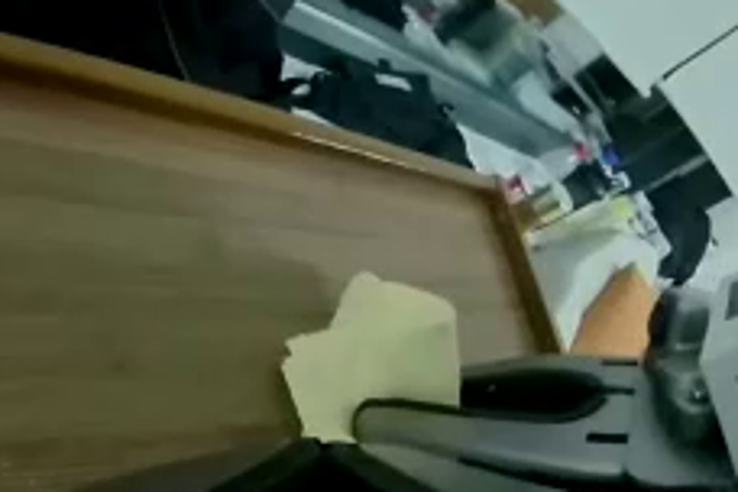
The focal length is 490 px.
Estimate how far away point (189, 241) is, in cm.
18.5
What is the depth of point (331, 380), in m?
0.18
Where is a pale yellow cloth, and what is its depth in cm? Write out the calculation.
Position in the image: (390, 341)
Edge pixels: (285, 381), (453, 323)
Apparent size = sqrt((453 - 285)**2 + (381 - 323)**2) = 178 px
Physical size ~ 6.8 cm
Distance from the camera = focal length * physical size / apparent size = 490 * 6.8 / 178 = 18.7 cm
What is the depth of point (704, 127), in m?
1.17
